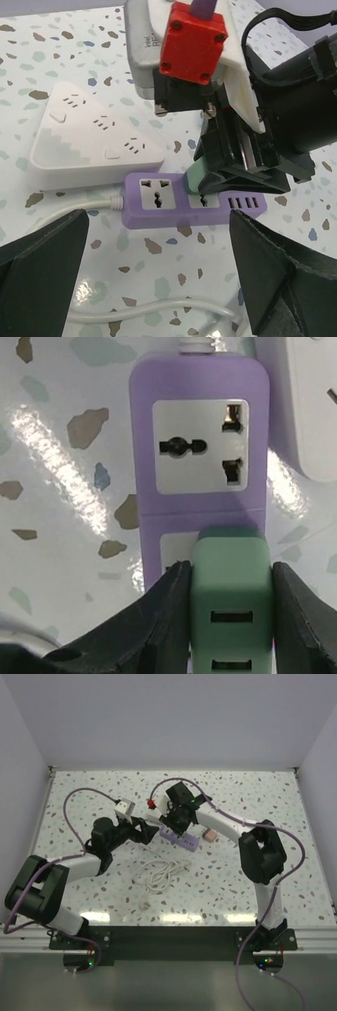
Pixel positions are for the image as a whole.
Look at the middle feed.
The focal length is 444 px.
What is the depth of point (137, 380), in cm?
14.8
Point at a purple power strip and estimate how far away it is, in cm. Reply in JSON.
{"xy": [199, 423], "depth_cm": 15.7}
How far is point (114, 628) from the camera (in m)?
0.089
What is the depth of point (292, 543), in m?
0.213
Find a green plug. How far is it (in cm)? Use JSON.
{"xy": [229, 609], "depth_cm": 13.3}
